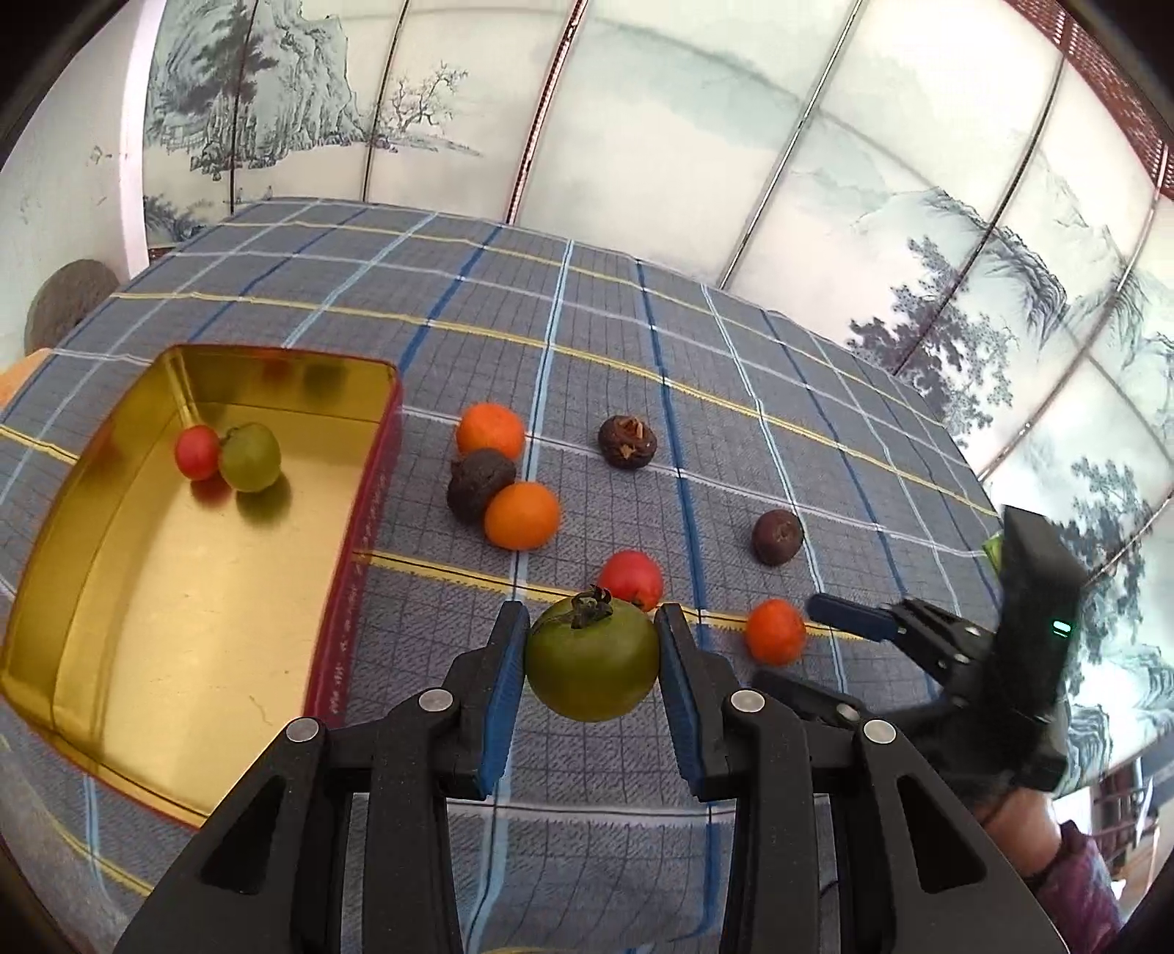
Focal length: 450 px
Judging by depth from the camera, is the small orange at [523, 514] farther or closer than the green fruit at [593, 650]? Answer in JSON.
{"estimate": "farther"}

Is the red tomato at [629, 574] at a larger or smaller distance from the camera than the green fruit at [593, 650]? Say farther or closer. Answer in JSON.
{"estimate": "farther"}

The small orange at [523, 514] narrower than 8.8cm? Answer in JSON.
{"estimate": true}

